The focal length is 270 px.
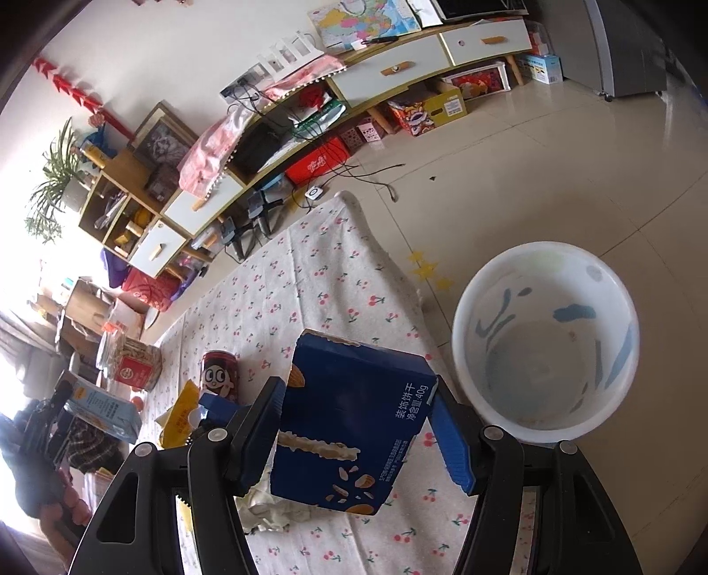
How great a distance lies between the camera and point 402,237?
2.395 ft

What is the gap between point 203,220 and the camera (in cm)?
107.2

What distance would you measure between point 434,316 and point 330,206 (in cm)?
33.2

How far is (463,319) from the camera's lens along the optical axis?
242 mm

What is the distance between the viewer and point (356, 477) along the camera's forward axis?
0.317 ft

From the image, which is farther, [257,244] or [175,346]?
[257,244]

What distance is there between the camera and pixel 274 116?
90.1 cm

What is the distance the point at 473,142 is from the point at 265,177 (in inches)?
34.19

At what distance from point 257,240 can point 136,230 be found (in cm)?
70.9

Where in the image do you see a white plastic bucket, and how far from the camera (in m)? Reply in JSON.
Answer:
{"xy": [546, 340], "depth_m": 0.320}

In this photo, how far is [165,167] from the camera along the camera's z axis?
0.967 m

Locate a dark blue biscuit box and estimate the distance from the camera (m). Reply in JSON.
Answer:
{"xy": [354, 424], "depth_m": 0.098}

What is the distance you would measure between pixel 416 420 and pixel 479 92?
1380 millimetres

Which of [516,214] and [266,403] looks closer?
[266,403]

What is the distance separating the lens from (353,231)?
35.3 centimetres

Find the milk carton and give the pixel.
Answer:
[104,409]

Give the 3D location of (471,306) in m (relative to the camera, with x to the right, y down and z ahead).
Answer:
(0.111, -0.005, 0.246)

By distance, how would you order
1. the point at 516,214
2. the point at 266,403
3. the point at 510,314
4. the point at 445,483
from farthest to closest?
the point at 516,214
the point at 510,314
the point at 445,483
the point at 266,403

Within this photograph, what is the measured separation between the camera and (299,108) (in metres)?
0.886

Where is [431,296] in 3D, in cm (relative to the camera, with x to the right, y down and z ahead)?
(17.4, -3.5, 61.2)
